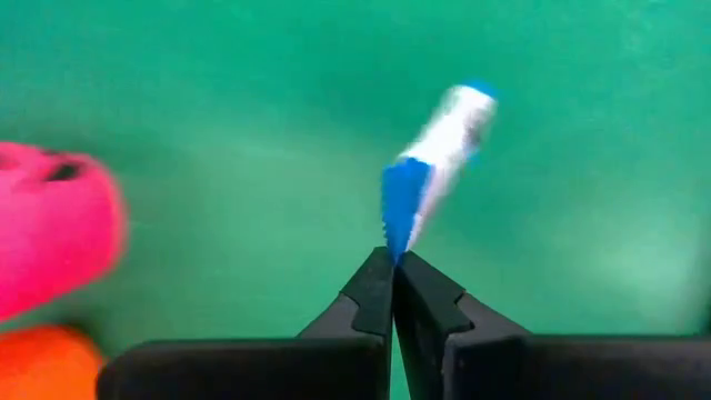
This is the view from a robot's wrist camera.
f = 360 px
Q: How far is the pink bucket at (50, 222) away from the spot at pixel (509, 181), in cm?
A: roughly 28.9 cm
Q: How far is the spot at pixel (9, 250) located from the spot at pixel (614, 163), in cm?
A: They're about 33.8 cm apart.
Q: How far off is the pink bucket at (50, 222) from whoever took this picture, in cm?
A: 23.5 cm or so.
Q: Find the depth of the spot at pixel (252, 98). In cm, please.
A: The camera is 23.2 cm from the spot at pixel (252, 98).
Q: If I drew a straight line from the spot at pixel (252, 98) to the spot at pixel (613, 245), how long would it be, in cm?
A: Roughly 22.3 cm in a straight line.
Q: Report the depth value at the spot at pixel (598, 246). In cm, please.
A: 18.3 cm.
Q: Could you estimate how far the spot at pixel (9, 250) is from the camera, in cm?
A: 20.9 cm or so.
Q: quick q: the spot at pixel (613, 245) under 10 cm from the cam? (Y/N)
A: N
